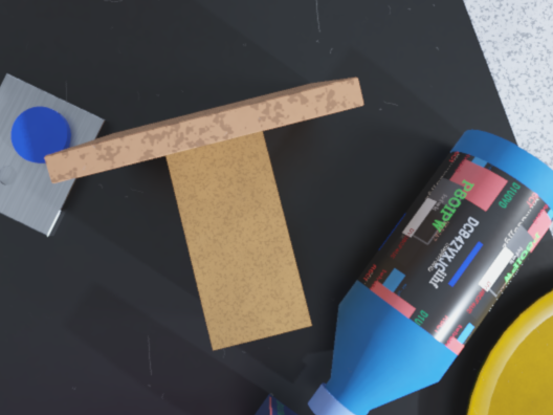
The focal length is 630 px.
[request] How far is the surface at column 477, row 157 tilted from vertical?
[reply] 42°.
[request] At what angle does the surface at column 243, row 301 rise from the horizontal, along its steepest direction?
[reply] 0°.
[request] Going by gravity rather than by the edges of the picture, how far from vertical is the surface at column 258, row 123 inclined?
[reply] 79°.
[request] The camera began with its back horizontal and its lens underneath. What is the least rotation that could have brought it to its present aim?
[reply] 1°.
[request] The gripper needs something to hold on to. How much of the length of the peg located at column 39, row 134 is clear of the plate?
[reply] 0.7 cm.
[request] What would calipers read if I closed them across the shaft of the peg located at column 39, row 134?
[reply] 3.4 cm.
